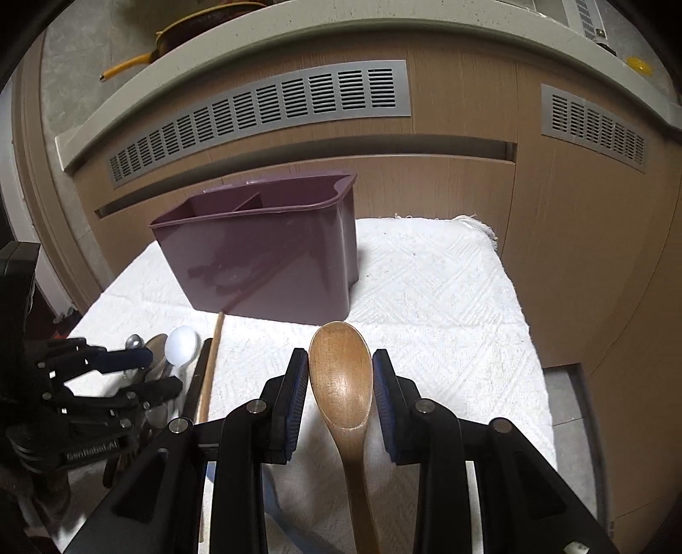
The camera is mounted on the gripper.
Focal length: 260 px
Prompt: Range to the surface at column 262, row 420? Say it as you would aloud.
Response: Three inches

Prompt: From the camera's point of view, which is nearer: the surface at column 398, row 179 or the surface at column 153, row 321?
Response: The surface at column 153, row 321

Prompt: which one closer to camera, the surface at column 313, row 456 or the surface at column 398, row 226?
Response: The surface at column 313, row 456

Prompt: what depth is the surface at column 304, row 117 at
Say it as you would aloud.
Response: Eleven inches

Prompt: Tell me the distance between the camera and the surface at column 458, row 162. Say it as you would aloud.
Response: Twelve inches

